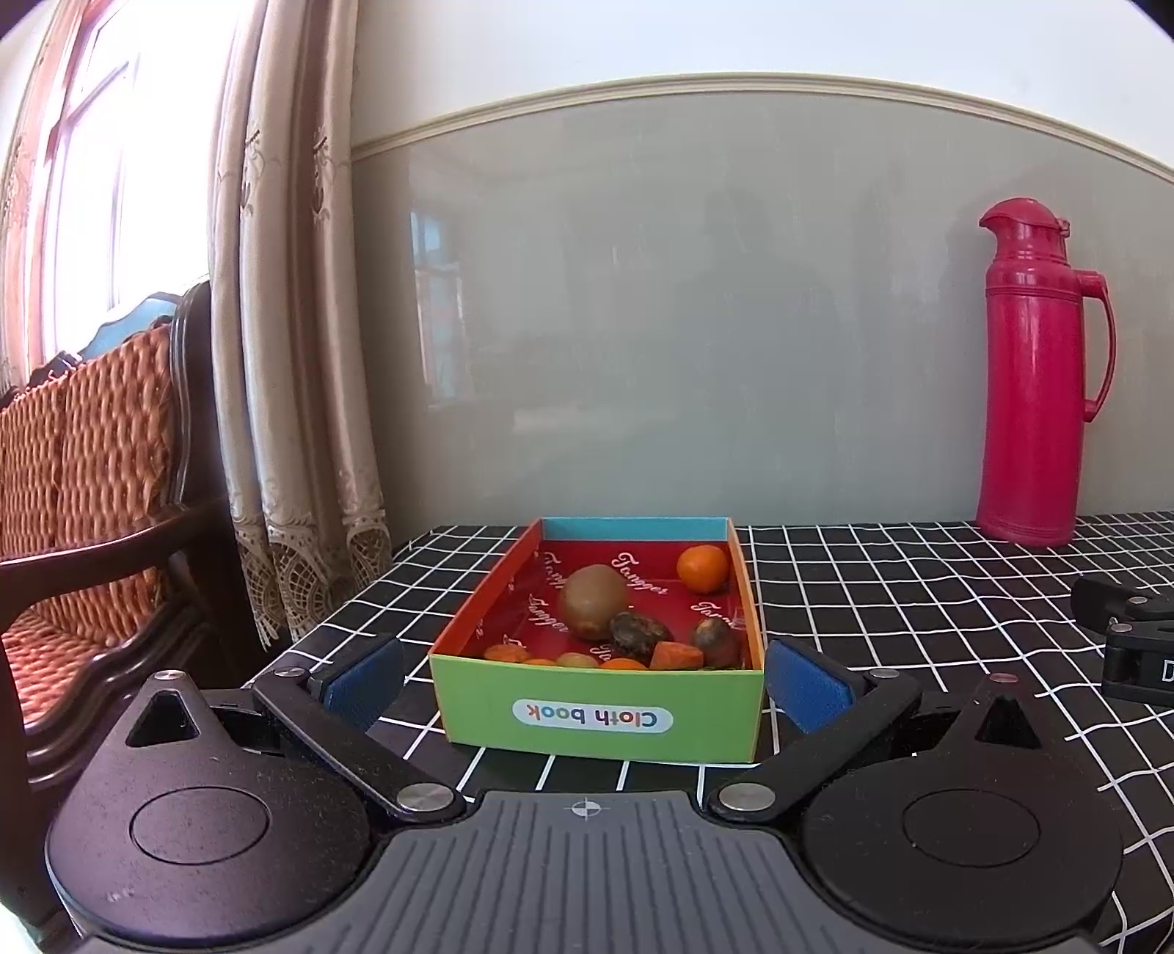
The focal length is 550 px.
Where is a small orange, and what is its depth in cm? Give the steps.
Location: (703, 567)
Edges: (702, 544), (702, 594)
Span in the image = 594 - 544 = 50 px
Actual span: about 4.2 cm
Depth = focal length * actual span / span in the image = 550 * 4.2 / 50 = 46.2 cm
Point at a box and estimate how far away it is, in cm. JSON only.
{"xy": [599, 716], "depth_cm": 26.1}
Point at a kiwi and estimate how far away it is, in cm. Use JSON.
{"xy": [593, 602], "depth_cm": 38.3}
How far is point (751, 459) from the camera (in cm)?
65.1
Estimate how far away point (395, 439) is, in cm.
75.0
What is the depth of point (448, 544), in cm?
63.2
